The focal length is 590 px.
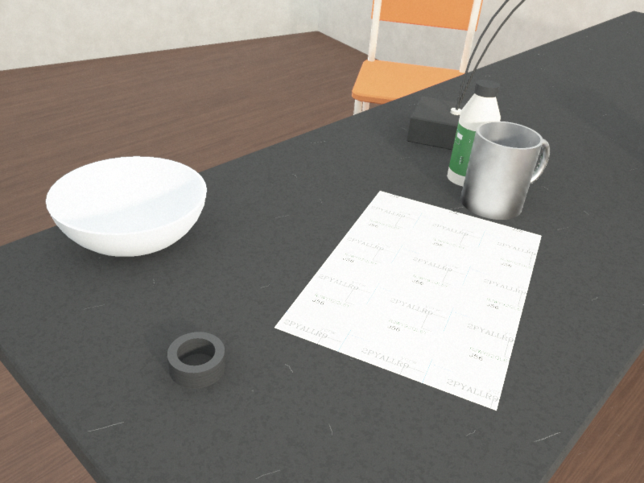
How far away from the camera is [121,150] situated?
2.635 m

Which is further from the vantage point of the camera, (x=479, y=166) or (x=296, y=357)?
(x=479, y=166)

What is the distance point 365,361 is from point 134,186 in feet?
1.177

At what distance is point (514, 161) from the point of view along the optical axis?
69.7 centimetres

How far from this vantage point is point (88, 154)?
2.583m

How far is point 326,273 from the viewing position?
0.630m

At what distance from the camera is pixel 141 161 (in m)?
0.696

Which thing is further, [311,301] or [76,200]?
[76,200]

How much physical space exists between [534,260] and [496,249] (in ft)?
0.146

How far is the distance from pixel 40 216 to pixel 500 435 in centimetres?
208.4

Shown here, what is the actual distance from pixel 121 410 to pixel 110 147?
239.0cm

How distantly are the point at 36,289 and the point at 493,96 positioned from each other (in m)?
0.574

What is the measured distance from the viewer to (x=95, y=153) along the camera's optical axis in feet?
8.528

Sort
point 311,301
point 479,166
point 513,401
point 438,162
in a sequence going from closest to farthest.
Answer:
point 513,401
point 311,301
point 479,166
point 438,162

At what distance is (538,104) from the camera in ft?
3.569

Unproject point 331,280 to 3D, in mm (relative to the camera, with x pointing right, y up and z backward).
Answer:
(10, -41, -621)

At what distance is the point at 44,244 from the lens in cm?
63.9

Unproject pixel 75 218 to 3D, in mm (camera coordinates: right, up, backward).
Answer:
(-271, 25, -646)

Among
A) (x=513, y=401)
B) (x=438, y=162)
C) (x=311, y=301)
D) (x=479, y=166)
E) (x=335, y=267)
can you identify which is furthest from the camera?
(x=438, y=162)

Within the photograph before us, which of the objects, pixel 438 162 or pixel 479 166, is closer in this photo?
pixel 479 166

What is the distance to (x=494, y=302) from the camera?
2.000 ft

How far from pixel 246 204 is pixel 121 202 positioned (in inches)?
5.84

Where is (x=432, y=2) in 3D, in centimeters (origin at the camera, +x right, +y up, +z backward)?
(43.1, 92.9, -229.5)
